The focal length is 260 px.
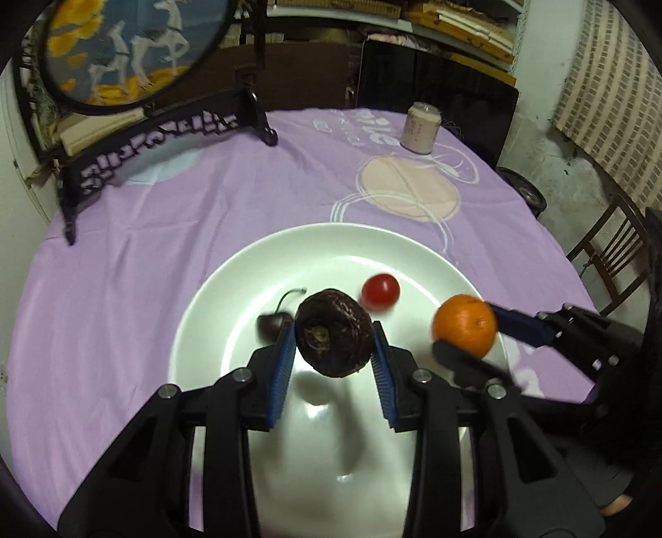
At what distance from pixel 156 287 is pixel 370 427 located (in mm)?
227

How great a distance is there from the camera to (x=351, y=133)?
44.5 cm

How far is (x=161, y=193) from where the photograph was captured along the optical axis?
29.7cm

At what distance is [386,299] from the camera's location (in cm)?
19.6

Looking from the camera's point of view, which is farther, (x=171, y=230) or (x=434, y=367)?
(x=171, y=230)

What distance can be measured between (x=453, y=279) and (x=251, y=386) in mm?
200

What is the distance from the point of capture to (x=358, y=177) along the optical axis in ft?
1.141

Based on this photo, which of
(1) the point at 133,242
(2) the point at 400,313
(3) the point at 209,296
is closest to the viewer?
(3) the point at 209,296

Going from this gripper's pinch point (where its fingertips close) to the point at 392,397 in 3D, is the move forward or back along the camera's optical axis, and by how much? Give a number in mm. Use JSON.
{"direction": "back", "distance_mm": 60}

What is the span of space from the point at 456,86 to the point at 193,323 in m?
1.383

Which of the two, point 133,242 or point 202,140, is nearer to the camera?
point 133,242

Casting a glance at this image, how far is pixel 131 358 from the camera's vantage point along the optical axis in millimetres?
158

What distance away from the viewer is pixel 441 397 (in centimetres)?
6.3

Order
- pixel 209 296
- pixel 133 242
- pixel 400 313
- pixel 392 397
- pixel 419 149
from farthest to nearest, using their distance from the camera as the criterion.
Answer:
pixel 419 149
pixel 133 242
pixel 400 313
pixel 209 296
pixel 392 397

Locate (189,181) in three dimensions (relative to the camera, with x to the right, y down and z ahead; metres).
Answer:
(-0.205, -0.118, 0.316)

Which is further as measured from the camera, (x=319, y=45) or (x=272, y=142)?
(x=319, y=45)

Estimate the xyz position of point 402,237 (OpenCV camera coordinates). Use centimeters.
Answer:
(6.7, -2.4, 23.1)

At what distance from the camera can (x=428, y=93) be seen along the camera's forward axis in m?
0.935

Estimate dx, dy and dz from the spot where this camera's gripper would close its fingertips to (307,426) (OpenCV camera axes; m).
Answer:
(-0.016, 0.080, 0.020)

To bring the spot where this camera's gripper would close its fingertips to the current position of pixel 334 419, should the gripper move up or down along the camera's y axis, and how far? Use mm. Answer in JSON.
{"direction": "down", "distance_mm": 77}

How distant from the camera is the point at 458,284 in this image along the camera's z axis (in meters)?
0.211

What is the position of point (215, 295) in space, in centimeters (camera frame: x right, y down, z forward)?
(-8.8, 2.5, 17.9)

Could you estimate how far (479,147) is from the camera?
1.189m

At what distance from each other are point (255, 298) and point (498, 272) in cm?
27.4

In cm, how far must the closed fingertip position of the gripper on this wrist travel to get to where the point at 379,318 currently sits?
9.0

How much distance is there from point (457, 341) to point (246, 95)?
1.491 ft

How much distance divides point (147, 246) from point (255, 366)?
24.4 cm
